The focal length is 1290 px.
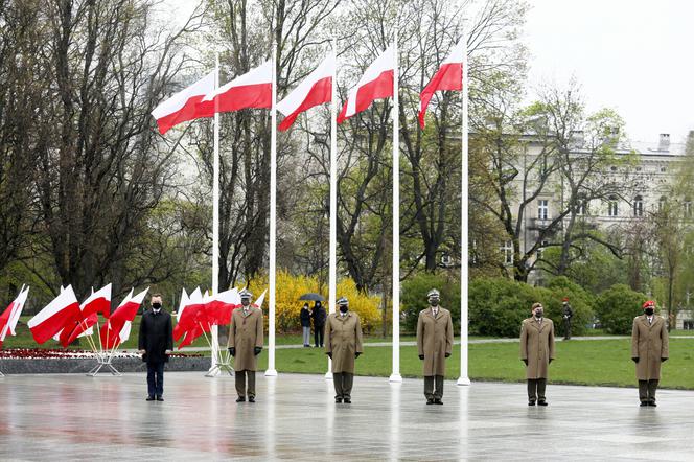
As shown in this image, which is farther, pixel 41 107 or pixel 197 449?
pixel 41 107

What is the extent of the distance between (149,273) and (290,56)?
11.3 m

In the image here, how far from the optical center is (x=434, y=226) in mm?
63375

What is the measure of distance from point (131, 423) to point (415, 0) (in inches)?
1604

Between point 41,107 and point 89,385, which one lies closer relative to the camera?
point 89,385

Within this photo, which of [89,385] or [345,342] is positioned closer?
[345,342]

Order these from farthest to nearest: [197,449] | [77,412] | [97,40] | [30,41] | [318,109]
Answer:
[318,109] → [97,40] → [30,41] → [77,412] → [197,449]

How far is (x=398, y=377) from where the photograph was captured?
27984 mm

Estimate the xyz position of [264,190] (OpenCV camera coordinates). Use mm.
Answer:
(-3211, -1575, 50375)

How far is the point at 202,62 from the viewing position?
51250mm

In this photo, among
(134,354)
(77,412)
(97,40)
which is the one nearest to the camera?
(77,412)

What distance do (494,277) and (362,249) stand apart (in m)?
6.55

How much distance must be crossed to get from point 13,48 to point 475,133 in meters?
27.3

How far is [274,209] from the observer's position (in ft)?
98.7

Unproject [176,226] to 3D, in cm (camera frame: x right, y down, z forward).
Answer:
(-957, -26, 7212)

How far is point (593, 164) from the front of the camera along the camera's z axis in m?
70.1

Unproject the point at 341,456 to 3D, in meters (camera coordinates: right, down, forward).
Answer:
(-0.06, 2.35, 13.42)

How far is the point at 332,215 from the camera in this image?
28.6 metres

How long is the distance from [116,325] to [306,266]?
3652 centimetres

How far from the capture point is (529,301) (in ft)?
186

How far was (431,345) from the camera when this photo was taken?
2223 cm

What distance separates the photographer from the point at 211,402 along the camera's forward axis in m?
21.7

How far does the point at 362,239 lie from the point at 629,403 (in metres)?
43.1
